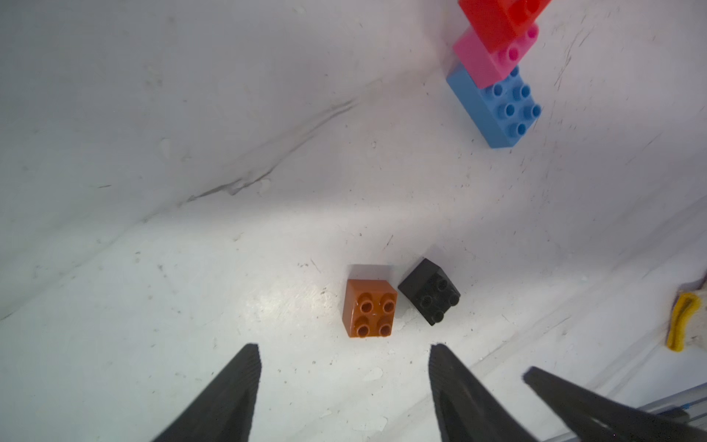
For this image, determine the depth of pixel x=518, y=389.
9.8 inches
Depth reading at the red brick @ x=498, y=18?
4.7 inches
Work out how far the black brick @ x=430, y=293 is from the camera's viewpoint.
7.0 inches
Need depth of the orange brick @ x=369, y=307 from the camera.
6.6 inches
